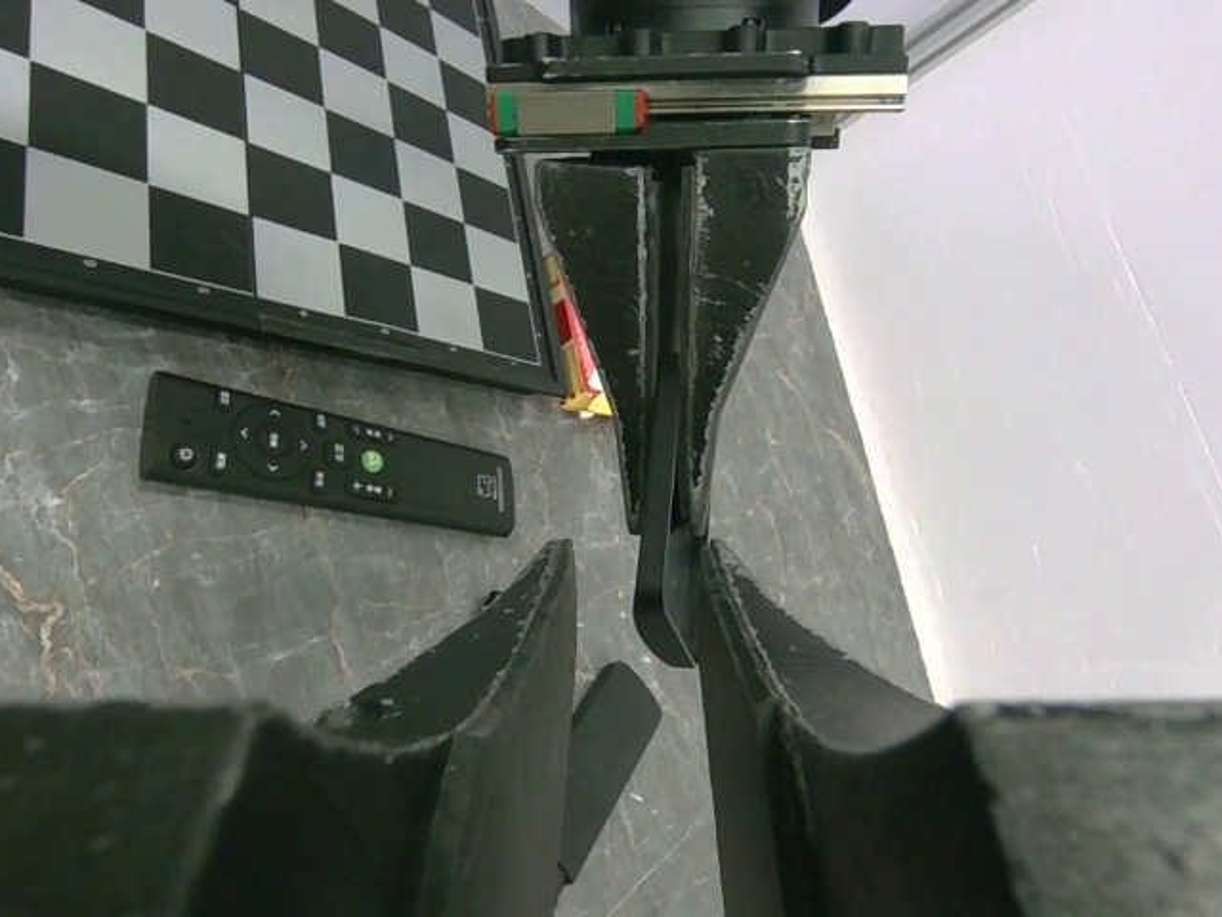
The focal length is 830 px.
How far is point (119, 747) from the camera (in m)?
0.033
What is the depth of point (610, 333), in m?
0.167
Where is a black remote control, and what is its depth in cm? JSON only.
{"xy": [230, 440], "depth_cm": 28.8}
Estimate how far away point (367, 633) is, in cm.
31.4
